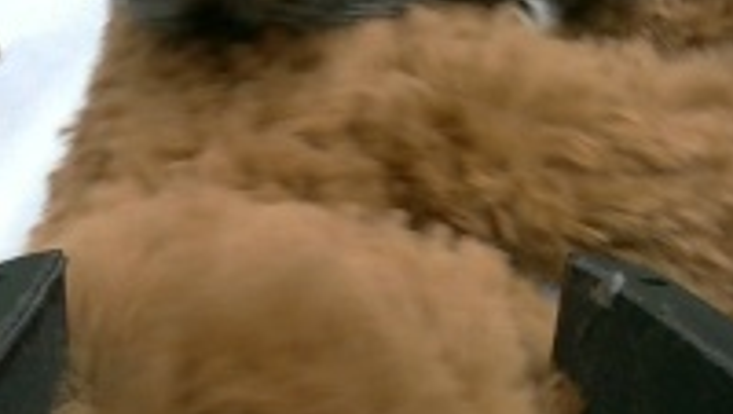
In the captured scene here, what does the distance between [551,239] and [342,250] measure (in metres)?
0.04

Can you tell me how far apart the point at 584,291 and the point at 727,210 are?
0.04m

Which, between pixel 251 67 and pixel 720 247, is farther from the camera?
pixel 251 67

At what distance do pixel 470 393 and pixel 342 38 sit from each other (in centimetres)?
8.7

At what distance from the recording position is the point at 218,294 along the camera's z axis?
0.12 m

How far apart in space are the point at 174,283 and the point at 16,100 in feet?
0.77

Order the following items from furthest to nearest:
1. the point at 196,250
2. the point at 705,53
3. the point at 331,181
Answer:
the point at 705,53, the point at 331,181, the point at 196,250

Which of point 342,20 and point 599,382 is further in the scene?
point 342,20

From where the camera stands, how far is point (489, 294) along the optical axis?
11.8cm

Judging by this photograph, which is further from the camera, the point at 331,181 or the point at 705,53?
the point at 705,53

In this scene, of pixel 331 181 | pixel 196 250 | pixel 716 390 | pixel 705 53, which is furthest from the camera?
pixel 705 53

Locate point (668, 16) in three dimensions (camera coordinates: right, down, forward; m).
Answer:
(0.061, -0.039, 0.178)

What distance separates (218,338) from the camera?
0.347 feet

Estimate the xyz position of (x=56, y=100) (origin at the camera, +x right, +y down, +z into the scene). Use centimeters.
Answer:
(-12.6, -4.4, 31.3)

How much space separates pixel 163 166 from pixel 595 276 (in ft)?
0.28

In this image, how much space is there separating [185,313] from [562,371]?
52 millimetres

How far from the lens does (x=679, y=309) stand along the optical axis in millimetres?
90

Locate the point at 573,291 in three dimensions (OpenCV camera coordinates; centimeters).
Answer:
(2.6, 1.1, 10.6)

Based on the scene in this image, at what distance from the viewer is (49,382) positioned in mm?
86

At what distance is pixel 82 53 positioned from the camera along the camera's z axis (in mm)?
335

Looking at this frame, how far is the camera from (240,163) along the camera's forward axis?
147mm

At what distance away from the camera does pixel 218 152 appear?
0.15m

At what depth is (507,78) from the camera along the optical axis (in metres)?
0.15
